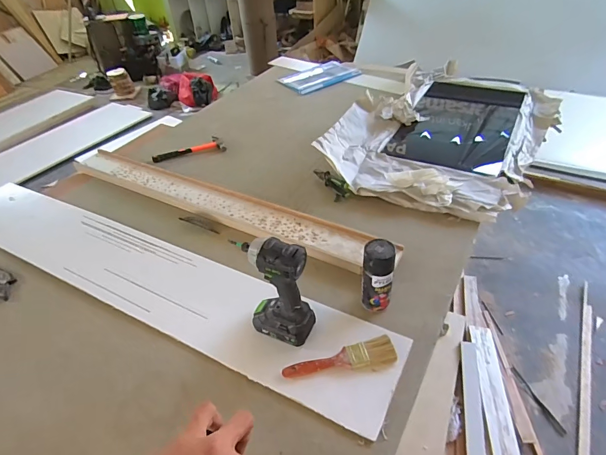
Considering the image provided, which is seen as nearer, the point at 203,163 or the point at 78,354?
the point at 78,354

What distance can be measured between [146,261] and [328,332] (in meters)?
0.499

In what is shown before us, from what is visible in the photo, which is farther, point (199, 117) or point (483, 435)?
point (199, 117)

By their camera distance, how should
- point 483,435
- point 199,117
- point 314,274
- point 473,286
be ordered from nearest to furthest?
point 314,274 < point 483,435 < point 199,117 < point 473,286

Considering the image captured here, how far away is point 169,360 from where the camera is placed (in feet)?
2.535

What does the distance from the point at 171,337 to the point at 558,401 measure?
4.588 feet

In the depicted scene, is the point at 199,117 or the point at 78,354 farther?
the point at 199,117

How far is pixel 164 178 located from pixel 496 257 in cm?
164.3

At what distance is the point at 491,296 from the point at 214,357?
56.10 inches

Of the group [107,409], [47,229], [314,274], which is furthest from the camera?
[47,229]

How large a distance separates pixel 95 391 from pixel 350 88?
1.416m

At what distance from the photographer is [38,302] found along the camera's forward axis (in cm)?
91.2

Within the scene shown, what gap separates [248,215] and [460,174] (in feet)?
2.167

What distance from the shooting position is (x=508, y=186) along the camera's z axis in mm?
1130

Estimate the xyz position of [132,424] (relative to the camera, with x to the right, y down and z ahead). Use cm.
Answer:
(-29.6, 34.2, 67.5)

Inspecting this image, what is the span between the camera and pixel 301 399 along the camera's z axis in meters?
0.703

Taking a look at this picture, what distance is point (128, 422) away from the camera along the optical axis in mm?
679

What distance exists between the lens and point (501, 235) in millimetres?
2039

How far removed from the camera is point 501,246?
2.009 metres

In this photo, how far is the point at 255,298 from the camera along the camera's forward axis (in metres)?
0.862

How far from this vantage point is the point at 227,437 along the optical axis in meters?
0.289

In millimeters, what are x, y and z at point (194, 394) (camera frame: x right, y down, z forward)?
(-201, 309, 719)

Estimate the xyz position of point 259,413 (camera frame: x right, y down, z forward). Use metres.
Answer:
(-0.078, 0.329, 0.687)
